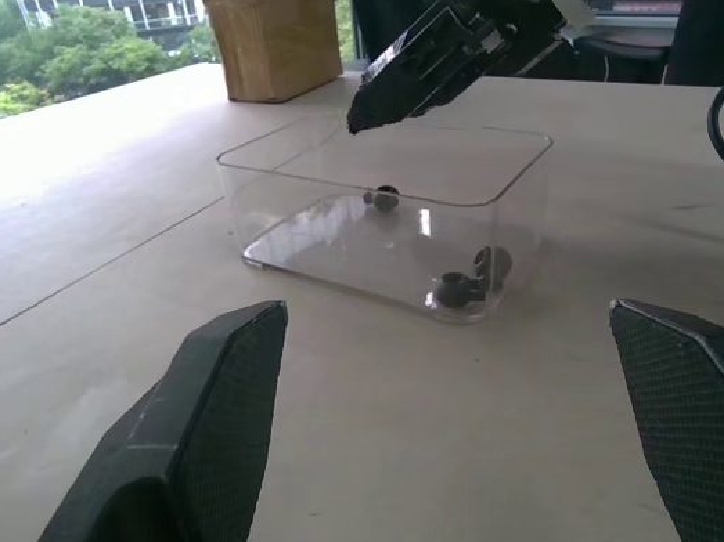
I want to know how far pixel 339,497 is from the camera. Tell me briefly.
Roughly 0.163 m from the viewpoint.

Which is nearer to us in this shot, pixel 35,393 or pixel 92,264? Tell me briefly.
Pixel 35,393, it seems.

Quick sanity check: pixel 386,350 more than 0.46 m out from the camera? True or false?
false

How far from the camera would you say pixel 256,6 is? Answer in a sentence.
I'd estimate 0.606 m.

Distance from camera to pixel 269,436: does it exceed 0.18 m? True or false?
false

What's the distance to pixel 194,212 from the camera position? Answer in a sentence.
I'd estimate 0.388 m.

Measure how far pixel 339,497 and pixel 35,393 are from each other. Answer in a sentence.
They're about 0.146 m apart.

